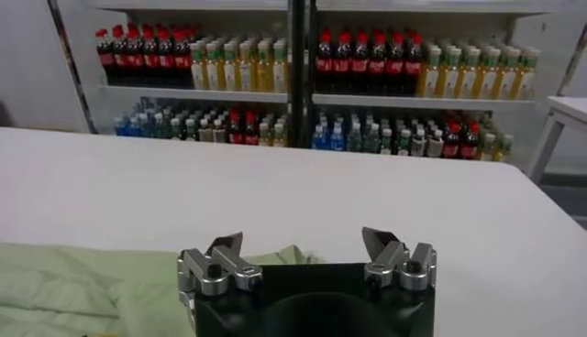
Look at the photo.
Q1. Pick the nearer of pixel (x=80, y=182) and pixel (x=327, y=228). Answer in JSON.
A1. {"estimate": "pixel (x=327, y=228)"}

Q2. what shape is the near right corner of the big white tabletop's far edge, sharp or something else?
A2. rounded

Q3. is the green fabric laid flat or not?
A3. no, it's wrinkled

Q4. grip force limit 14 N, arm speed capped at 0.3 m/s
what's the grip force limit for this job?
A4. The grip force limit is 14 N.

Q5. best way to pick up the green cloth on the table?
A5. pinch a raised fold and lift

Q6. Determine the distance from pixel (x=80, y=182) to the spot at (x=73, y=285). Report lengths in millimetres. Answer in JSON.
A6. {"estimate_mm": 234}

